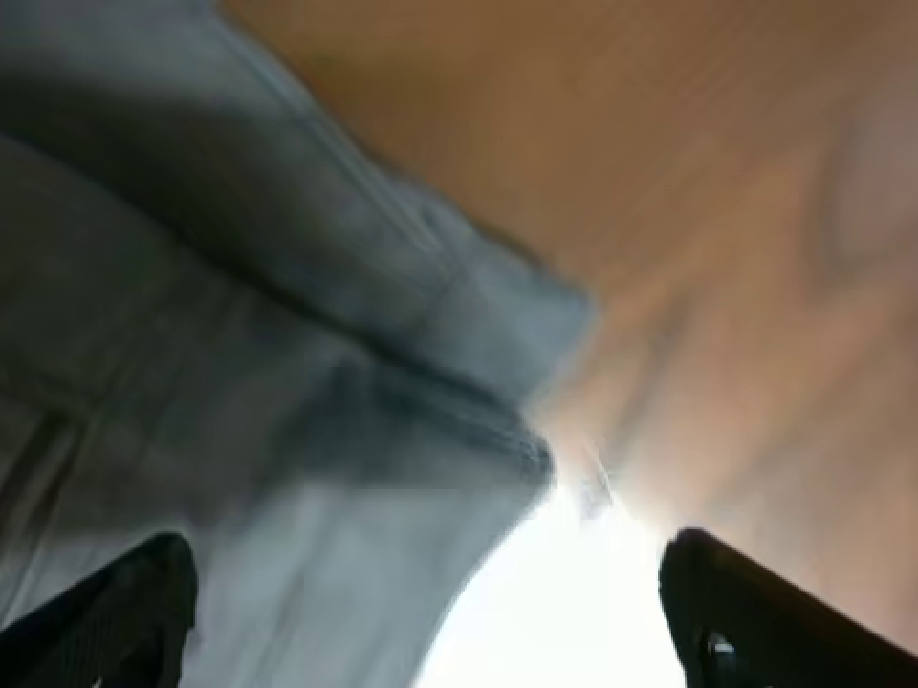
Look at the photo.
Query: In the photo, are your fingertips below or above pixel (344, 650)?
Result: above
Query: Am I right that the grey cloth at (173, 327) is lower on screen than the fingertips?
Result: no
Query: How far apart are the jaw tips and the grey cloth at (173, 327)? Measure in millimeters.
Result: 106
